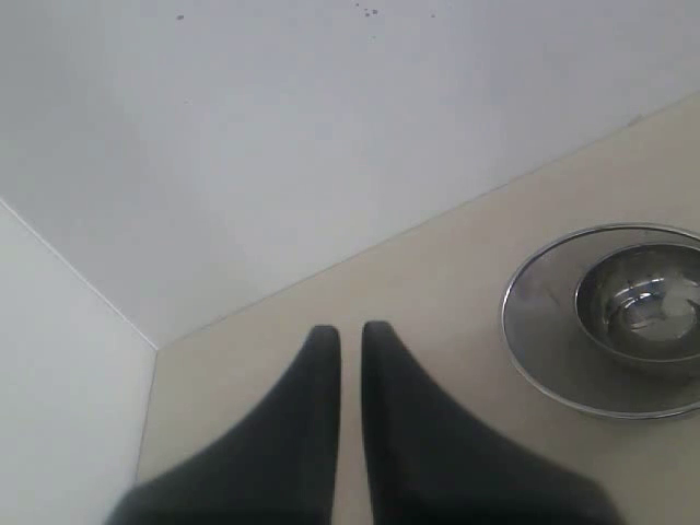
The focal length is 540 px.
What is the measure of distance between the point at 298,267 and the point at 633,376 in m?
0.47

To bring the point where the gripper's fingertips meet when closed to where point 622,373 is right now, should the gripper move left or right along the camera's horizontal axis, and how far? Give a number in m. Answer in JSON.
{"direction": "right", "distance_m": 0.235}

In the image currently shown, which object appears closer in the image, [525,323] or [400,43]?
[525,323]

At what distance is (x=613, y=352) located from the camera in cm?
45.4

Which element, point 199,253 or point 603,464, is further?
point 199,253

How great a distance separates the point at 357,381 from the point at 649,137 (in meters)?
0.48

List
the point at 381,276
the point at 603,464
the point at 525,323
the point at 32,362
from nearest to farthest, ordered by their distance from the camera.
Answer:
1. the point at 603,464
2. the point at 525,323
3. the point at 32,362
4. the point at 381,276

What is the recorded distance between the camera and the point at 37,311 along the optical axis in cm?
65.1

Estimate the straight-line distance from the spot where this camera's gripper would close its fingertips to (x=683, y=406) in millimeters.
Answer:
365

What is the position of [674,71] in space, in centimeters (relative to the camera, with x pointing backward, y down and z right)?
(-71.1, -21.8, 42.7)

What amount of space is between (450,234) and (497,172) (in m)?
0.12

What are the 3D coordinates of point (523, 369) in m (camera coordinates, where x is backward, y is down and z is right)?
(-0.454, 0.110, 0.148)

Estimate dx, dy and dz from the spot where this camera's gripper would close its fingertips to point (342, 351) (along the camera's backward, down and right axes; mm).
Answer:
(-538, 107, -7)

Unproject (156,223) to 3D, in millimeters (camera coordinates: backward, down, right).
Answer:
(-717, -19, -253)

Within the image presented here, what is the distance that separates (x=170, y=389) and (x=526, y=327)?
1.617 ft

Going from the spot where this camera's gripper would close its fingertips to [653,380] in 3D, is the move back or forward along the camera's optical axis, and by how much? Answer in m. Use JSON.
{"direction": "forward", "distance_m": 0.327}

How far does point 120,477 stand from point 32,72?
479 mm

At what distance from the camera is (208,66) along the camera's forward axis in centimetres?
61.6

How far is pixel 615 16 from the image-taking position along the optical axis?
0.66m

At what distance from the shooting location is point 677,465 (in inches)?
16.34

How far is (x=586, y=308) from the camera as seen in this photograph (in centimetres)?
50.3

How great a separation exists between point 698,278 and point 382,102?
38.7 cm

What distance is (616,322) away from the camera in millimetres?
500

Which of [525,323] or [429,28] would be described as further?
[429,28]

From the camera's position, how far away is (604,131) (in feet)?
2.45

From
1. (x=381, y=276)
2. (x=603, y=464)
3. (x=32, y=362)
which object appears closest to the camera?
(x=603, y=464)

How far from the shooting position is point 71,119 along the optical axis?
2.051ft
